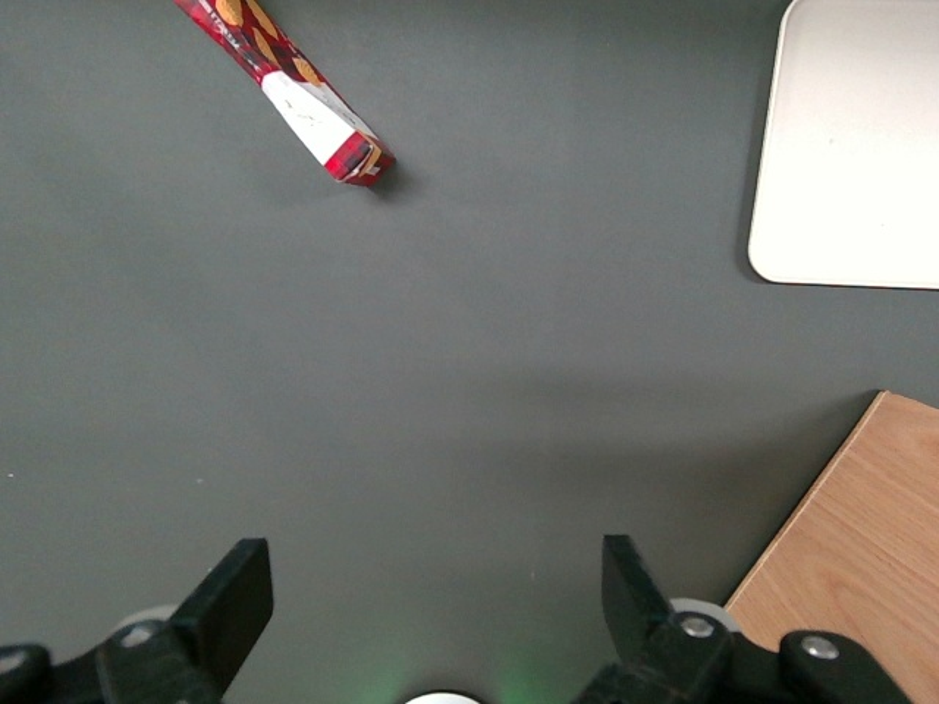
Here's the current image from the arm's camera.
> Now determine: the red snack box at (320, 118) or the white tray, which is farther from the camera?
the white tray
